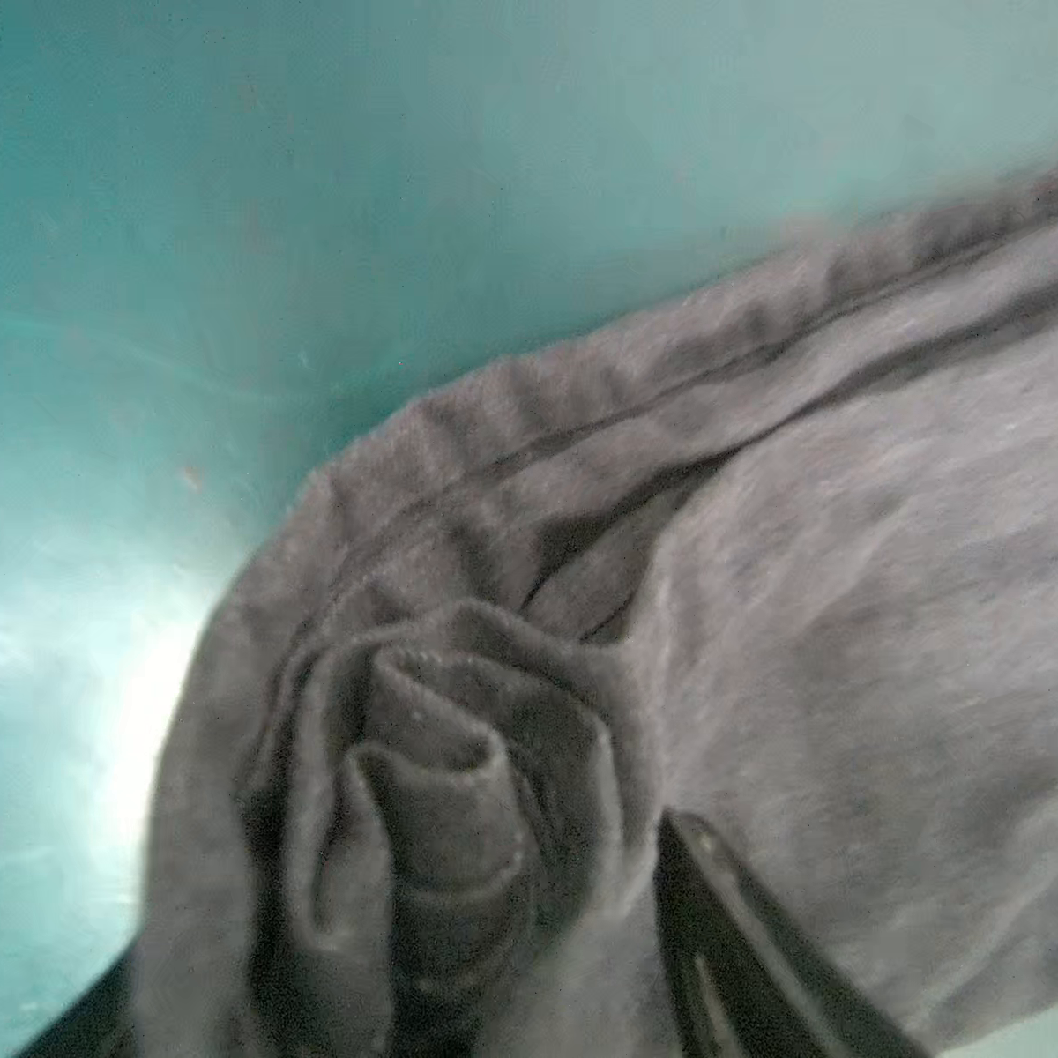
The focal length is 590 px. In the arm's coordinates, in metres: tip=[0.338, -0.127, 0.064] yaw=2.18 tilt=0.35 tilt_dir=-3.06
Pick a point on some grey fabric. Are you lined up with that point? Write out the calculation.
Grey fabric: pixel (863, 560)
Spot straight below the gripper: (442, 696)
Offset right in the image ~ 0.098 m
Offset up in the image ~ 0.033 m
Image right, in the arm's axes = (cos(yaw), sin(yaw)) = (cos(2.18), sin(2.18)) = (-0.572, 0.820)
Image up, in the arm's axes = (-sin(yaw), cos(yaw)) = (-0.820, -0.572)
Move = offset right * image right + offset up * image up = 0.098 * (-0.572, 0.820) + 0.033 * (-0.820, -0.572) = (-0.083, 0.061) m
Goal = tip + move = (0.338, -0.127) + (-0.083, 0.061) = (0.255, -0.066) m
Length of the move = sqrt((-0.083)**2 + 0.061**2) = 0.103 m
Lined up (within 0.02 m)? 0.103 >= 0.02, so no
